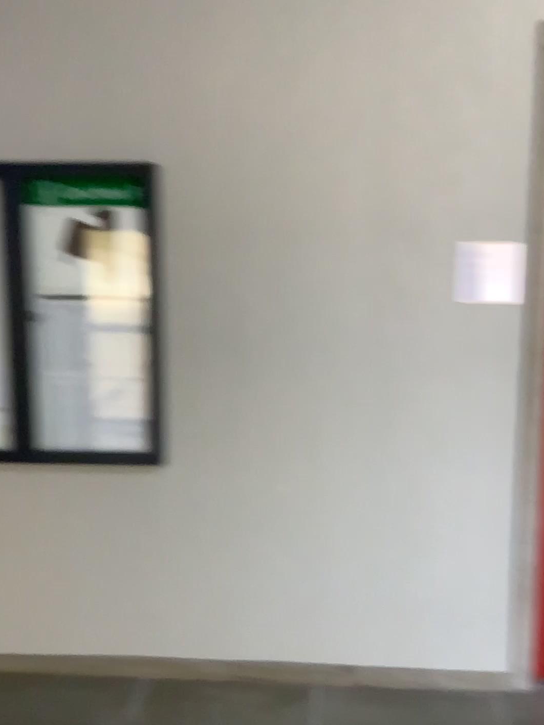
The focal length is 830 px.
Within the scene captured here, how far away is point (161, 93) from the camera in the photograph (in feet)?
10.1

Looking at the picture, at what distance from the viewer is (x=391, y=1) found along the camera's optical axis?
2965 mm

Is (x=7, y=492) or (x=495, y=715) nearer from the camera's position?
(x=495, y=715)

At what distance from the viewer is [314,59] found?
301 cm

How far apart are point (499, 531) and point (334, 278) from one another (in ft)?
3.78

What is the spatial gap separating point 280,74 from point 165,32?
0.44m

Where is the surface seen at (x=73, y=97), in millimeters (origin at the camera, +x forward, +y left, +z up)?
(3122, 732, 975)

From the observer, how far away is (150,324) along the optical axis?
3.17 metres

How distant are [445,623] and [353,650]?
0.38 meters

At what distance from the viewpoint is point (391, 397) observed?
122 inches

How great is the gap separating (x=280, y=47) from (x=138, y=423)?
1.49m

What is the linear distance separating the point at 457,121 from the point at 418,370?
0.91 meters

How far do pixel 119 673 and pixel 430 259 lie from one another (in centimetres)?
202

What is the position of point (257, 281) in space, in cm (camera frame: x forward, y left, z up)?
(312, 5, 30)

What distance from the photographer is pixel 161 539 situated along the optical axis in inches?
128

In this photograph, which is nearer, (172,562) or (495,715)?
(495,715)

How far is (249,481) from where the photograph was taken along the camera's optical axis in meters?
3.20

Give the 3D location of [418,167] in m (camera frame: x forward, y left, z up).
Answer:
(3.01, -0.53, 0.71)

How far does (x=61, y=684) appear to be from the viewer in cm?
319

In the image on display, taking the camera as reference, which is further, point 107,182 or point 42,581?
point 42,581

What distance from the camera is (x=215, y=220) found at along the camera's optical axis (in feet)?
10.2
